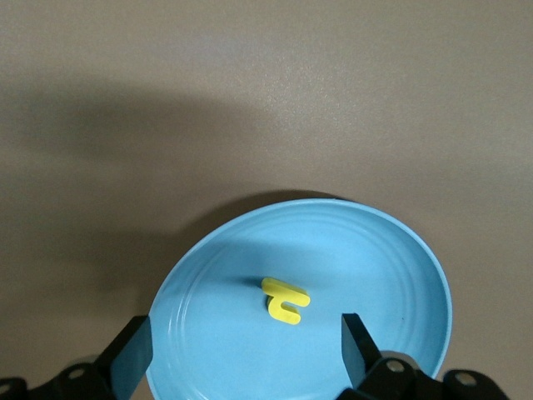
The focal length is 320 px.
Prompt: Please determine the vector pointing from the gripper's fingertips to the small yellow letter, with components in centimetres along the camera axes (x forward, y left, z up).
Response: (3.9, -1.8, 0.3)

